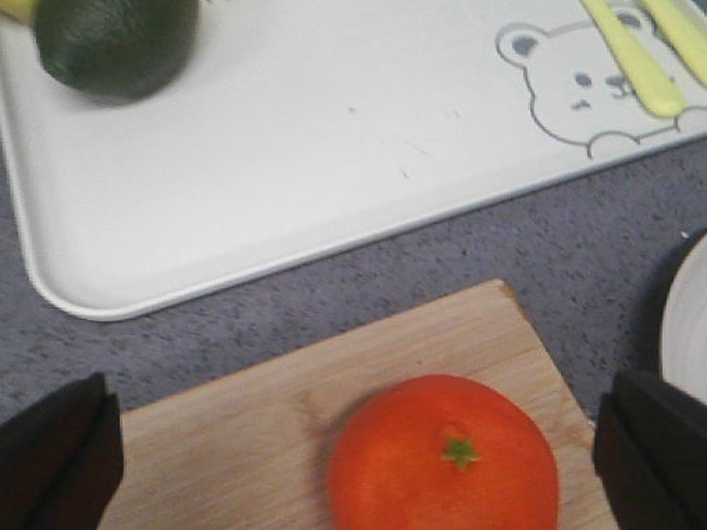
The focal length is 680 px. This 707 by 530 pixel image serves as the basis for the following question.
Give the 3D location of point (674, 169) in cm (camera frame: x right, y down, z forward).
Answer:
(16.5, -4.9, 35.2)

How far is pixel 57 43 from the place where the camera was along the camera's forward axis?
29.4 centimetres

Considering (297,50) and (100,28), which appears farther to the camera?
(297,50)

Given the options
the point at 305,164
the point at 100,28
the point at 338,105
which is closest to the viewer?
the point at 100,28

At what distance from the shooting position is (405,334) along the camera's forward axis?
0.895 feet

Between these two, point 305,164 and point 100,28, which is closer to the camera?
point 100,28

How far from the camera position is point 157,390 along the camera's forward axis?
10.59 inches

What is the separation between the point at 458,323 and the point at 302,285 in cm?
7.0

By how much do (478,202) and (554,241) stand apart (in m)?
0.042

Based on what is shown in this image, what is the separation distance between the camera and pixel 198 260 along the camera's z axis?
0.295 metres

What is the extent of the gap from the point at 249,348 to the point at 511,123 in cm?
17.9

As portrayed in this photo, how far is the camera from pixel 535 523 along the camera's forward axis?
0.635 ft

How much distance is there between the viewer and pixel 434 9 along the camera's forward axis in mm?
392

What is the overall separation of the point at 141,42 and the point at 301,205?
0.099m

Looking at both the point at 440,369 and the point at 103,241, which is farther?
the point at 103,241

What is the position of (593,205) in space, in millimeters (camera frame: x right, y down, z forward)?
(118, -29, 335)

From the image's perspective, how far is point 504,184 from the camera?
0.330 metres

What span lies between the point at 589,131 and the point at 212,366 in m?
0.224

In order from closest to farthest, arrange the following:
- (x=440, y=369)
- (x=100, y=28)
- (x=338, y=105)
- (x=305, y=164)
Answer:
(x=440, y=369)
(x=100, y=28)
(x=305, y=164)
(x=338, y=105)

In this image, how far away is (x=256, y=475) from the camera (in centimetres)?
24.2

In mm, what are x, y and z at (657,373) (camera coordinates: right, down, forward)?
(130, 47, 294)

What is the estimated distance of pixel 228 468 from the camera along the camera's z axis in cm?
24.2

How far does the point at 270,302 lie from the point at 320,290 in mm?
22
